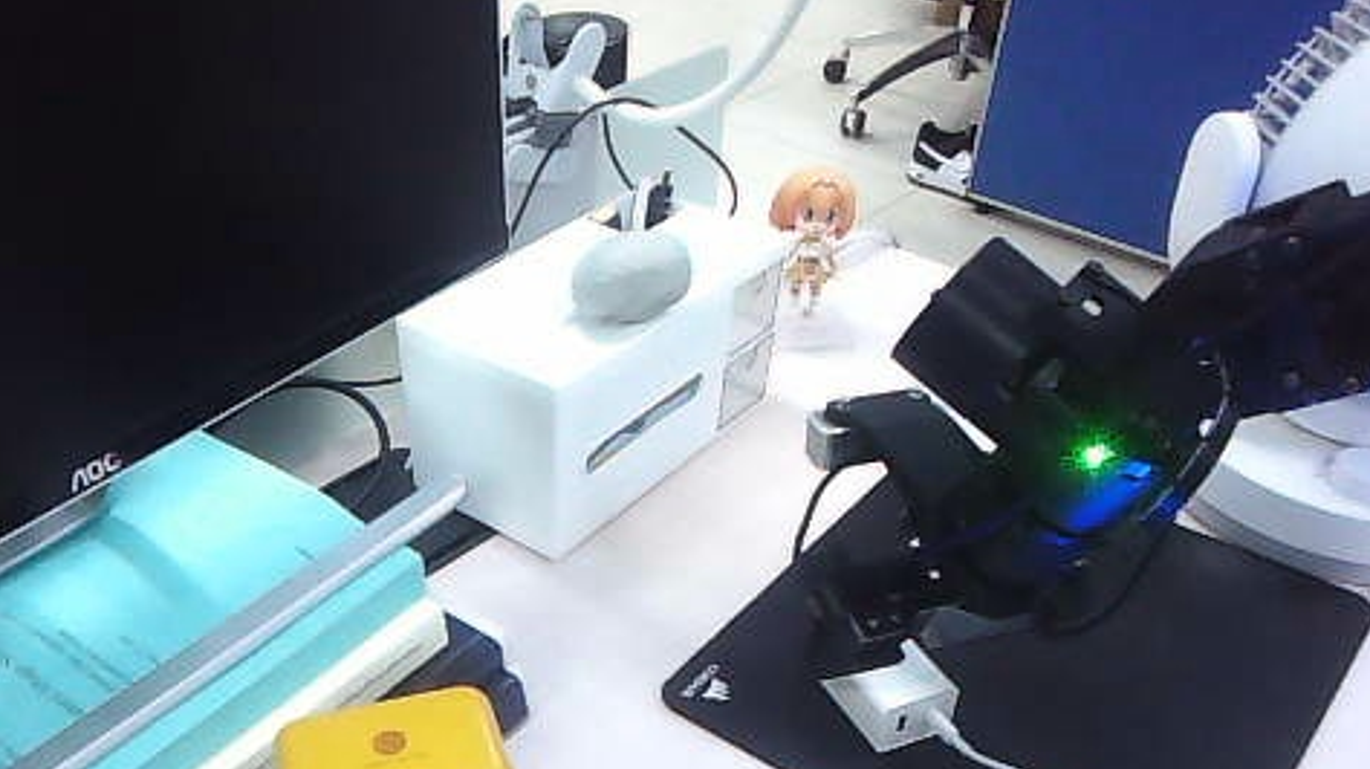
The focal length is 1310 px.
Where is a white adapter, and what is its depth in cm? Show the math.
Location: (891, 703)
Edges: (850, 721), (946, 675)
Span in the image = sqrt((946 - 850)^2 + (721 - 675)^2) = 106 px
True span: about 5.2 cm
Distance from the camera = focal length * true span / span in the image = 1310 * 5.2 / 106 = 64.3 cm
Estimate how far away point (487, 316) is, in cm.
76.3
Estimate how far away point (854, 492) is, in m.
0.83
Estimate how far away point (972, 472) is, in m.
0.55
